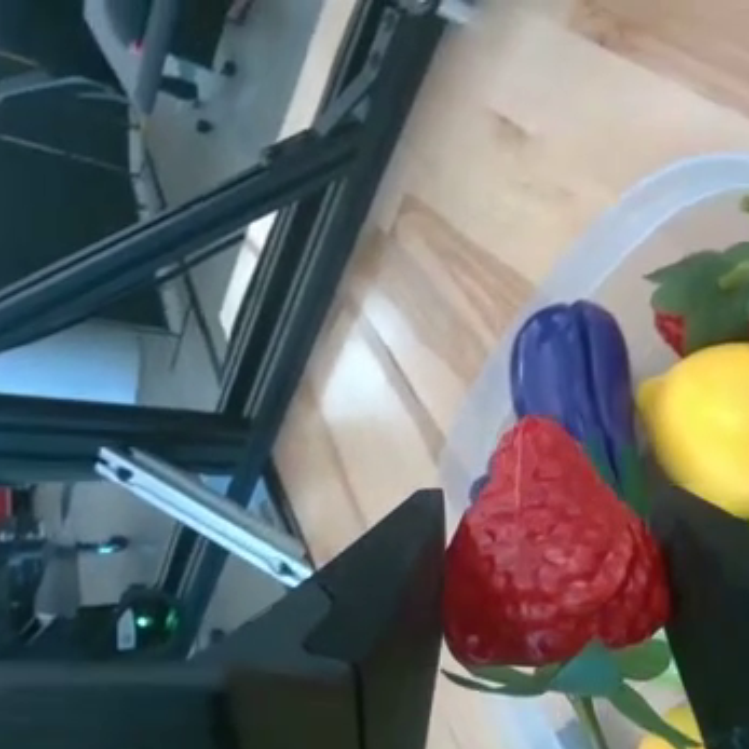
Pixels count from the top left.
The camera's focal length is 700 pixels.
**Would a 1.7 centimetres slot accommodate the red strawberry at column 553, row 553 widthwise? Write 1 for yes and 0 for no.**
0

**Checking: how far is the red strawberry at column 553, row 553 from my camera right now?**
9.3 centimetres

